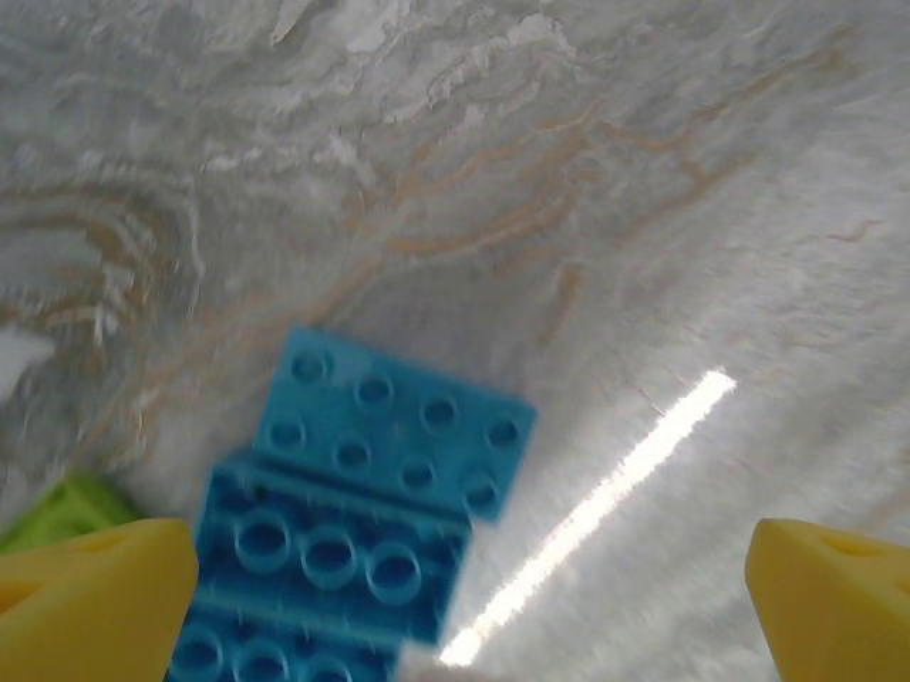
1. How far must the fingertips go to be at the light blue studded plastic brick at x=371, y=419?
2.0 inches
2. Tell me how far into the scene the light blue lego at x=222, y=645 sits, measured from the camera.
5.2 inches
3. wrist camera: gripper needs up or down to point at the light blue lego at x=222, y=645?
down
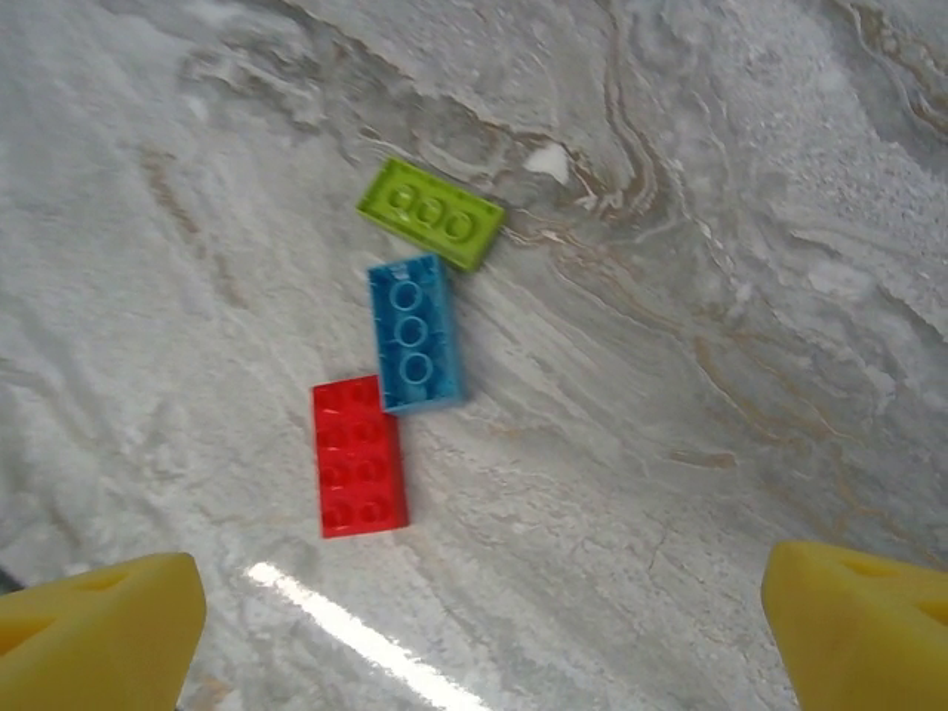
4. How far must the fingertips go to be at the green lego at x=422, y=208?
8.0 inches
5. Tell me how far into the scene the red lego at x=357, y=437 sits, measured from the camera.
9.3 inches
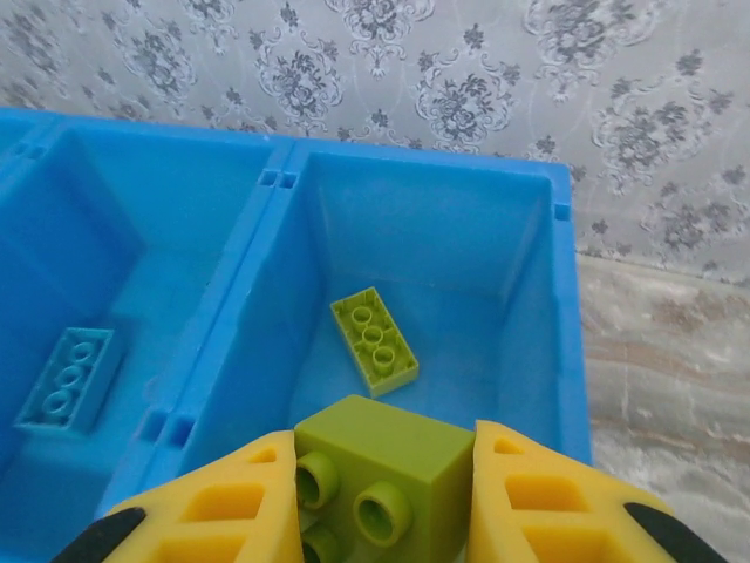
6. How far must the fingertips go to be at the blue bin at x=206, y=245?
11.2 inches
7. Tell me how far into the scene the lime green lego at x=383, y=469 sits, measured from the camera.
2.9 inches
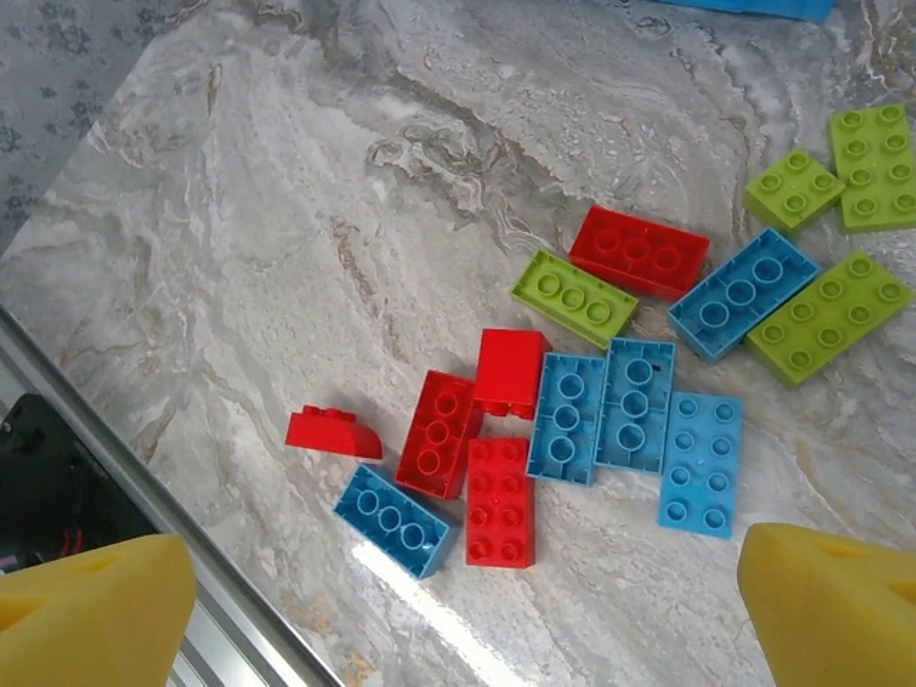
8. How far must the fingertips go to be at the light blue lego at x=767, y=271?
9.5 inches
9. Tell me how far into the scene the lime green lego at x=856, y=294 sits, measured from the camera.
9.9 inches
